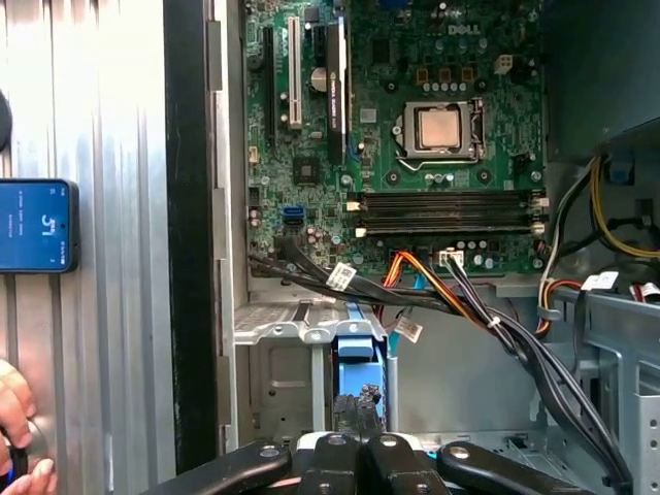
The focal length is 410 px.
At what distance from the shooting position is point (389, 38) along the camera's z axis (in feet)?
1.09

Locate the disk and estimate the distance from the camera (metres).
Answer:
(358, 362), 0.198 metres

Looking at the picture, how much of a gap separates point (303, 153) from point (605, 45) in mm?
223

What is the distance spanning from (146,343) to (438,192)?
28.0 centimetres

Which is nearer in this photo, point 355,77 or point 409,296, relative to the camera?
point 409,296

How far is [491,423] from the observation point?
1.175 feet

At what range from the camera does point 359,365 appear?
0.645 feet

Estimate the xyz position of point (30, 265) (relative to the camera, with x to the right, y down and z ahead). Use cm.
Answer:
(-25.2, 1.1, 34.0)

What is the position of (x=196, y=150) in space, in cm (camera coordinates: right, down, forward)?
(-5.8, -4.5, 17.7)

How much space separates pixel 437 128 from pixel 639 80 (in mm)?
132

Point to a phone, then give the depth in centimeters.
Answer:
[36, 226], 33.8 centimeters

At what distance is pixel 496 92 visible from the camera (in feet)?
1.09

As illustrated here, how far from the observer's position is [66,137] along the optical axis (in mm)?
349

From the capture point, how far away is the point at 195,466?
0.18m

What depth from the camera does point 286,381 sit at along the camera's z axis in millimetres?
350

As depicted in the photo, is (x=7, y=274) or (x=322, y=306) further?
(x=7, y=274)

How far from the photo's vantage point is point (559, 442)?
0.33 meters

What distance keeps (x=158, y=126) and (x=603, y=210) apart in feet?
1.28

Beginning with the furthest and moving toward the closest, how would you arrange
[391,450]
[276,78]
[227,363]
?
1. [276,78]
2. [227,363]
3. [391,450]
